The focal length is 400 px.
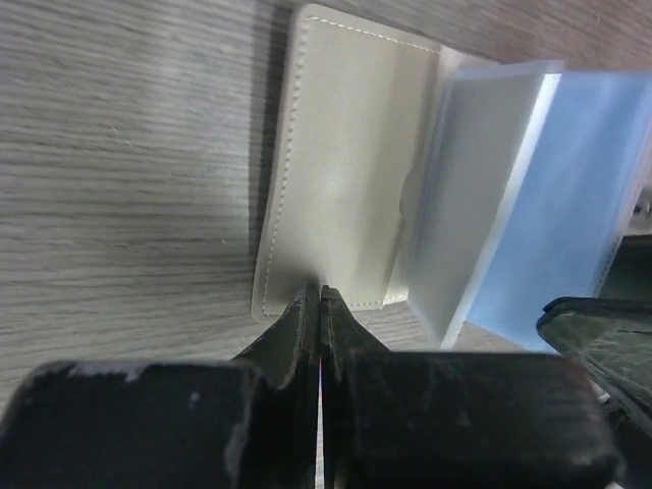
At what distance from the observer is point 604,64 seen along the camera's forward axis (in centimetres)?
20.3

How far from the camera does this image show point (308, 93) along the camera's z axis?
0.410 ft

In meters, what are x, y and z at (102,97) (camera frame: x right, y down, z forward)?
(-0.057, -0.038, 0.101)

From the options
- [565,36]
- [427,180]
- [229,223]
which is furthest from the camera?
[565,36]

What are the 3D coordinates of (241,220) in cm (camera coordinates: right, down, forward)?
(-2.8, -0.9, 13.2)

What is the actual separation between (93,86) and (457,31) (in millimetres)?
127

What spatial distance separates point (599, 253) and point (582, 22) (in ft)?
0.405

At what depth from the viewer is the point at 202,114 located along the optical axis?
4.51 inches

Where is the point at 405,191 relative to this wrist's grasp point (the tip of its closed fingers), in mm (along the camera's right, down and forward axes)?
(34, -40, 6)

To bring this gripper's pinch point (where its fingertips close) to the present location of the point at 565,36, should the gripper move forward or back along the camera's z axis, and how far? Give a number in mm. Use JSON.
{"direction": "forward", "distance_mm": 32}

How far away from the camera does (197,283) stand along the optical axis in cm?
13.1

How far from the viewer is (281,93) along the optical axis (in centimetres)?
12.4

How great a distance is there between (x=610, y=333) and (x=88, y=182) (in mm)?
144

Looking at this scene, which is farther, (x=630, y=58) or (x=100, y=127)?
(x=630, y=58)

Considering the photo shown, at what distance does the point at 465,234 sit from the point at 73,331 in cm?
12.9

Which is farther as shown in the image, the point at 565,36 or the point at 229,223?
the point at 565,36

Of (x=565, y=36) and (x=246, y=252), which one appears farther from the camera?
(x=565, y=36)

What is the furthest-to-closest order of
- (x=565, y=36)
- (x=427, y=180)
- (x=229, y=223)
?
1. (x=565, y=36)
2. (x=427, y=180)
3. (x=229, y=223)

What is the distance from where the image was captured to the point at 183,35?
0.347ft

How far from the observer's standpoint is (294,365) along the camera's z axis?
0.075m

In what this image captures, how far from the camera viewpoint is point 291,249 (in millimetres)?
142

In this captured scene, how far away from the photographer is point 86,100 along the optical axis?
10.0 centimetres

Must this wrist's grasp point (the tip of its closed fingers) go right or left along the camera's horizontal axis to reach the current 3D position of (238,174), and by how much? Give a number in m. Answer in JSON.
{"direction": "left", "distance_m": 0.024}

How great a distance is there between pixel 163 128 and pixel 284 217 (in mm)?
46

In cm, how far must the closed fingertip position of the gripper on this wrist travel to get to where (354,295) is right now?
2.0

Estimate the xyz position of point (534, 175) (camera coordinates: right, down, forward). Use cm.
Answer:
(7.1, -2.4, 13.5)

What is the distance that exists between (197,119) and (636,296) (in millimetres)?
155
